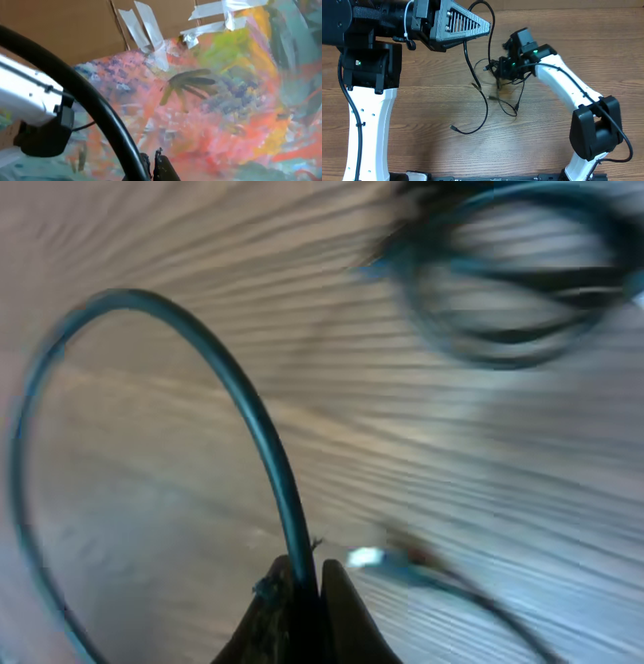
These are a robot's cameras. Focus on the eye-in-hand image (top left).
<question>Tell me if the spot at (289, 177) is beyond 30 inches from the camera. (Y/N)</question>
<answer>Y</answer>
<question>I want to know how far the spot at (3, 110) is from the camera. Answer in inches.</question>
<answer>11.6 inches</answer>
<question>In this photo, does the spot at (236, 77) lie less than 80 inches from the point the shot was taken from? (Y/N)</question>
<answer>Y</answer>
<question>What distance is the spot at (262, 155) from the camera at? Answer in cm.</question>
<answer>141.3 centimetres</answer>
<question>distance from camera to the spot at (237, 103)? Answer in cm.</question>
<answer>116.9 centimetres</answer>
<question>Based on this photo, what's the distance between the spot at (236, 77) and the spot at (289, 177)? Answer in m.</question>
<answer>0.928 metres</answer>
